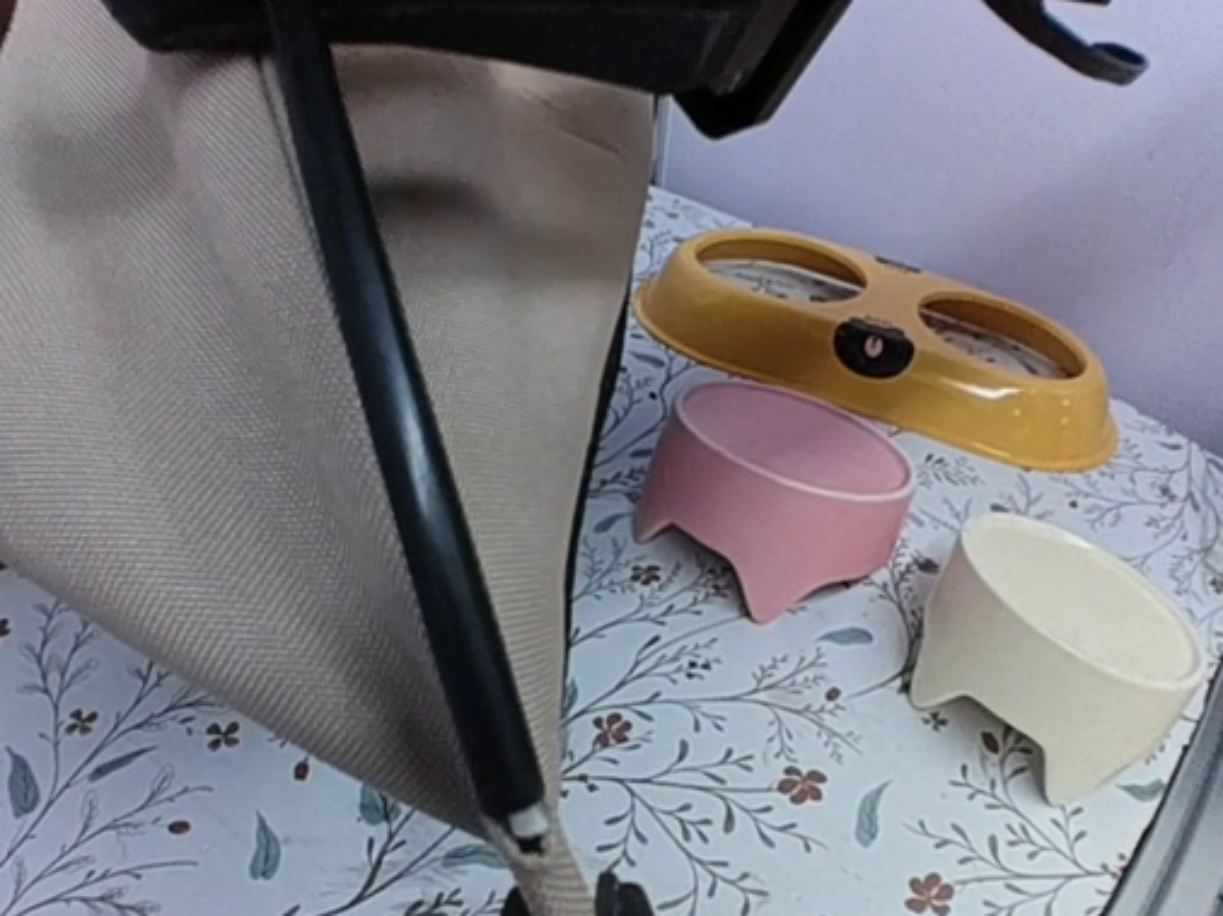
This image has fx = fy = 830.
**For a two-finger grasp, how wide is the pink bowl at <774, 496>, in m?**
0.115 m

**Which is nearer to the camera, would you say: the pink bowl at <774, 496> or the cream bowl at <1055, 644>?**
the cream bowl

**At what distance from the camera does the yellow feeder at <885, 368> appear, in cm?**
48.9 cm

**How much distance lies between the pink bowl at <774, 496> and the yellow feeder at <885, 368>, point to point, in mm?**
216 mm

